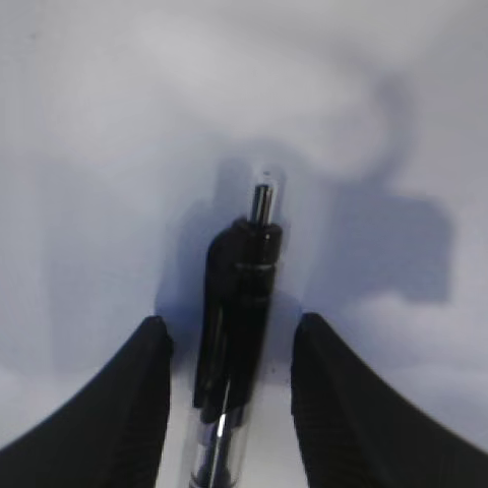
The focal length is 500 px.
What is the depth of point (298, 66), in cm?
10.6
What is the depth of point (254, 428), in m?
0.13
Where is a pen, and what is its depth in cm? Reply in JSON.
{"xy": [243, 253], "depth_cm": 10.7}
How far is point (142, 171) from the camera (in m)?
0.11
